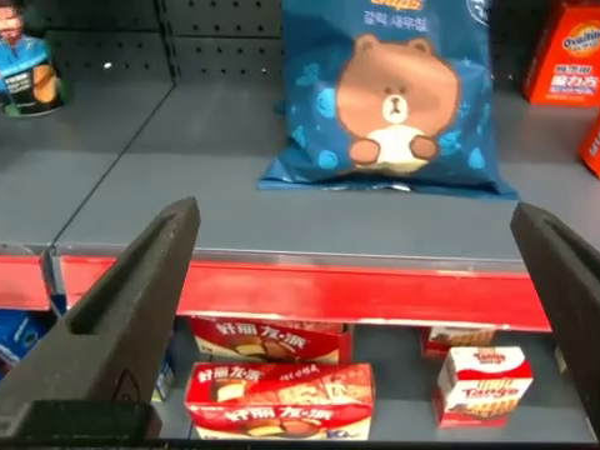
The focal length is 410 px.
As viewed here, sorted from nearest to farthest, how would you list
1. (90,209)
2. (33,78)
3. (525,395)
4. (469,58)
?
(469,58) < (90,209) < (33,78) < (525,395)

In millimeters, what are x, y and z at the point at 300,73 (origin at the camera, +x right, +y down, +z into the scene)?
(1, -109, 293)

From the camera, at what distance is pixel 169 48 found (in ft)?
1.50

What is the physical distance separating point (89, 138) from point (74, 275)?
15.7 centimetres

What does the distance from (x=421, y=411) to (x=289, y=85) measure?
1.654 ft

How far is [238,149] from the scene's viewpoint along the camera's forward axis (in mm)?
374

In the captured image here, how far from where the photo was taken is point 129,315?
8.0cm

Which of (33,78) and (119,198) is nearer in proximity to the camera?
(119,198)

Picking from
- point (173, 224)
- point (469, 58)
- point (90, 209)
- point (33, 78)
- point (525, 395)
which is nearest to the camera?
point (173, 224)

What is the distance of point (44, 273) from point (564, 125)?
47.4 cm

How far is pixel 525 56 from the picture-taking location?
17.09 inches

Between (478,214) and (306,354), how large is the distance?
381 millimetres

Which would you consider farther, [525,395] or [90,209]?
[525,395]

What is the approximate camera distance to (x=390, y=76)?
263 mm

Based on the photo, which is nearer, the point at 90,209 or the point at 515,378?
the point at 90,209

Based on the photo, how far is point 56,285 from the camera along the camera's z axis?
308 millimetres

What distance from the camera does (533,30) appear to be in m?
0.42

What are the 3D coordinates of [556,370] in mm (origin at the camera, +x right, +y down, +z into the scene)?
(401, 228, 611)

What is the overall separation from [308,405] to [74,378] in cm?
48.1

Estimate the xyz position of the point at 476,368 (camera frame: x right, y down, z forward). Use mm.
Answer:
(220, 178, 495)

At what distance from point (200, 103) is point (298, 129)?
0.19 meters

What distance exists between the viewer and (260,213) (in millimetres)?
308

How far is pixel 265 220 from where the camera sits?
0.992ft
